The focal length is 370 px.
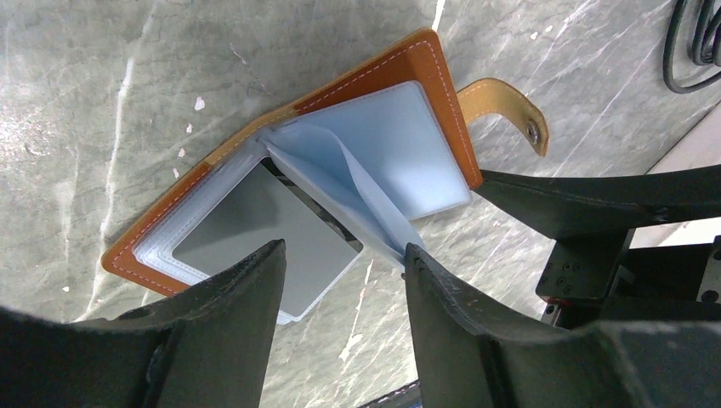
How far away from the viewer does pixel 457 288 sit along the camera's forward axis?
0.095 meters

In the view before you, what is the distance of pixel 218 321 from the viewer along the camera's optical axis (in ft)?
0.260

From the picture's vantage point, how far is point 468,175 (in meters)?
0.178

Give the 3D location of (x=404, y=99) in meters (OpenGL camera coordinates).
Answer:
(0.017, 0.040, -0.138)

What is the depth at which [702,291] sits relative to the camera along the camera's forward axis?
149 millimetres

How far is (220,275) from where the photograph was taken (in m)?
0.103

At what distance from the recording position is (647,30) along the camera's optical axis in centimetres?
24.4

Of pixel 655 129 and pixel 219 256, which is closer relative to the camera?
pixel 219 256

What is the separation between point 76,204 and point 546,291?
9.13 inches

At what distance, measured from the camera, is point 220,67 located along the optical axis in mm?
130

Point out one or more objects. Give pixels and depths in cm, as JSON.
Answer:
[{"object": "card holder", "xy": [425, 76], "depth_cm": 13.4}, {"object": "grey credit card", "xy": [263, 225], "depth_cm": 15.9}]

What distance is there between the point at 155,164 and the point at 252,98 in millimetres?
44

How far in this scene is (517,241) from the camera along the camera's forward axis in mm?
334

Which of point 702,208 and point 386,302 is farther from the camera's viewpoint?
point 386,302

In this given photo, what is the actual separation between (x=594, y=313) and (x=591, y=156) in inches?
6.87

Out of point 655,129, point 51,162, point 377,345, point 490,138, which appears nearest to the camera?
point 51,162

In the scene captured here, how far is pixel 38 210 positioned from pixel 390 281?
7.91 inches

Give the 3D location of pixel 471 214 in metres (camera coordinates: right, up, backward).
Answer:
(0.082, -0.006, -0.268)
